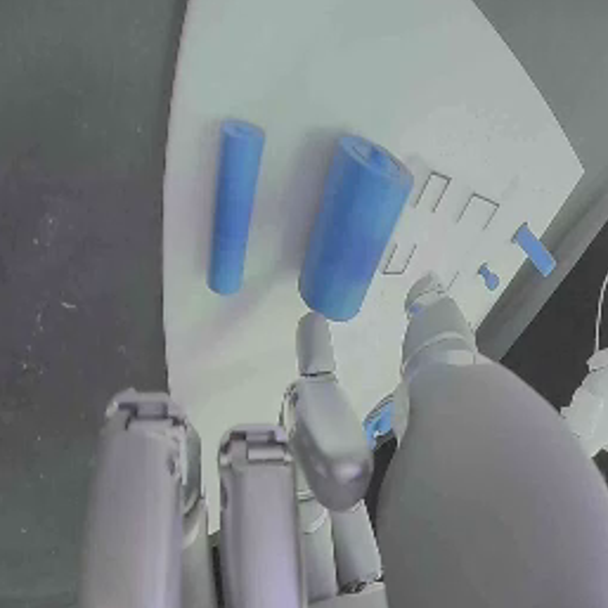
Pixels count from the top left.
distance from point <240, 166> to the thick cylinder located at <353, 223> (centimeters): 4.3
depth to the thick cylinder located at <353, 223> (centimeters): 11.8
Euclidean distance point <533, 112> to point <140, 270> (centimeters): 23.7
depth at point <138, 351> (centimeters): 14.2
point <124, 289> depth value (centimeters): 12.3
